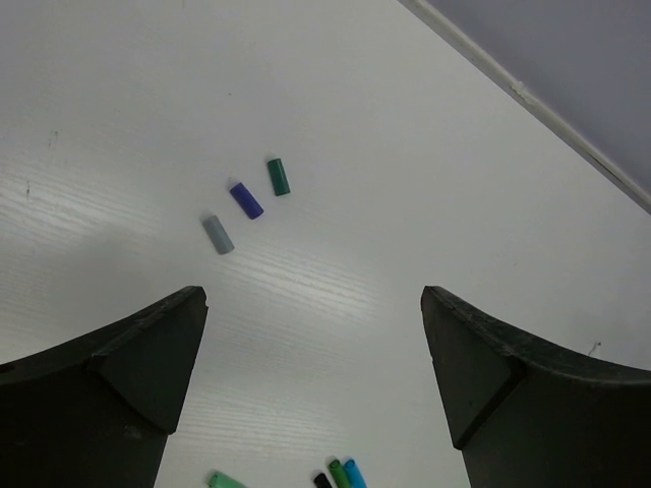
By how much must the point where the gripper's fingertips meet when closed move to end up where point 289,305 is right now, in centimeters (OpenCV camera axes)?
(-2.8, 3.2, 19.4)

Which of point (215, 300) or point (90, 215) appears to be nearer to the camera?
point (90, 215)

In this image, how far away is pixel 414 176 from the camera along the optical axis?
0.410 meters

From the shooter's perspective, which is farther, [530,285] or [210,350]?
[530,285]

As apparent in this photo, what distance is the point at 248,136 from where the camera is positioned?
32.4 cm

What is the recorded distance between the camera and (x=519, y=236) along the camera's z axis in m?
0.494

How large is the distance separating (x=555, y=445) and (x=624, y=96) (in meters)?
0.568

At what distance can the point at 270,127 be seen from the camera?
1.091 ft

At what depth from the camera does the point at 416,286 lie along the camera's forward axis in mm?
413

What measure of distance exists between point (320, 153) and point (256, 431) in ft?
0.805

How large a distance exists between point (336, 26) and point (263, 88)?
0.325 ft

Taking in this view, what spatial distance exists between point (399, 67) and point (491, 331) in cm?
36.7

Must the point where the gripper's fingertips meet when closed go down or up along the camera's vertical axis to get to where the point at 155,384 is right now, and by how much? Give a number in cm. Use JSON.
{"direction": "down", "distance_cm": 2.0}

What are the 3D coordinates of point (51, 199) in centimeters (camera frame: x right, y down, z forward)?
(-18.2, -3.3, 25.9)

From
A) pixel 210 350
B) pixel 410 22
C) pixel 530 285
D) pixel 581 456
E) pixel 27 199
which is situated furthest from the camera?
pixel 530 285

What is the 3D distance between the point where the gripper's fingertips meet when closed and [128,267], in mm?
190

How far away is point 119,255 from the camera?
279 millimetres

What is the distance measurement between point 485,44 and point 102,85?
40.9 centimetres

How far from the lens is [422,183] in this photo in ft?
1.363

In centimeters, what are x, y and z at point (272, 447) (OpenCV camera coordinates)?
(-4.8, 16.9, 33.6)

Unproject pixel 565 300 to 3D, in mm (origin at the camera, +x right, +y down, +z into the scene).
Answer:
(326, 70, 544)

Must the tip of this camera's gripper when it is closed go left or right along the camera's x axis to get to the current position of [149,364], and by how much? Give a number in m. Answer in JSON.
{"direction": "left", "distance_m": 0.041}

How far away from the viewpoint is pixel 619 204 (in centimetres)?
61.5

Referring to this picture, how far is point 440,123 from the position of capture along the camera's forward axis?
42.8cm

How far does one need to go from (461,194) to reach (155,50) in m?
0.327

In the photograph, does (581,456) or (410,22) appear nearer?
(581,456)

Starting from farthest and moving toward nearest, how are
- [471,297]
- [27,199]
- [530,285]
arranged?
1. [530,285]
2. [471,297]
3. [27,199]
